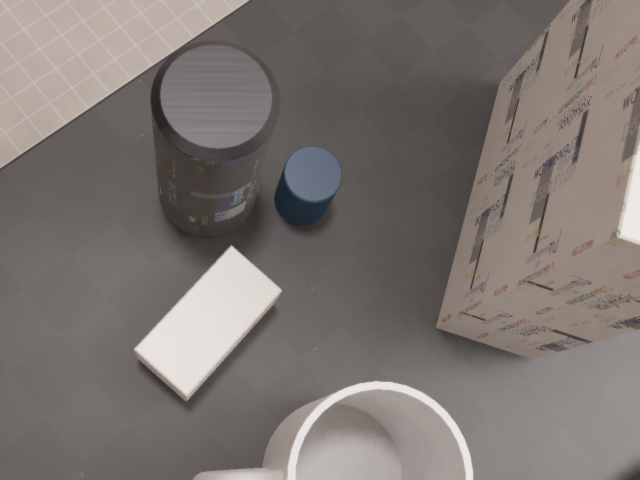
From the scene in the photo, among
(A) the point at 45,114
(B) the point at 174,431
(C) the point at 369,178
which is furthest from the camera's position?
(A) the point at 45,114

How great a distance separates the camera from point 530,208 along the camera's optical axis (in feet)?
1.259

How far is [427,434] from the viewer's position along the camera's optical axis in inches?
15.53

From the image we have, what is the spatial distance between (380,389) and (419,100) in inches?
8.47

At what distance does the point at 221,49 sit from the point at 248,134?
38mm

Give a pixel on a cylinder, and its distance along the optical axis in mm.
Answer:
(307, 185), 441 mm

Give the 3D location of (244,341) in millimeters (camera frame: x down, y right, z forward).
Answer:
(54, -40, 466)

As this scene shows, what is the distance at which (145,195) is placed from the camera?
47.7cm

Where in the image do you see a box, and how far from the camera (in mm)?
(207, 323), 424 mm

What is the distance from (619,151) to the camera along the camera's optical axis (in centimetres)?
30.4

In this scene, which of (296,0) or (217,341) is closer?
(217,341)

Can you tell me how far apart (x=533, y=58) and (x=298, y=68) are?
0.134m

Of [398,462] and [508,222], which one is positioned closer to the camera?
[508,222]

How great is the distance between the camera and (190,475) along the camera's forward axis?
0.445m

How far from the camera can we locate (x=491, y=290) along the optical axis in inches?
15.81

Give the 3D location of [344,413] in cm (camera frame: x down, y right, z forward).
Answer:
(9.2, 1.3, 46.1)

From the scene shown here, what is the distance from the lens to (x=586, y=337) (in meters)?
0.410

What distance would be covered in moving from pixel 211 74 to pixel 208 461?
0.669 feet

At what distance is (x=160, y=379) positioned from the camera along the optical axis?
45.5 centimetres
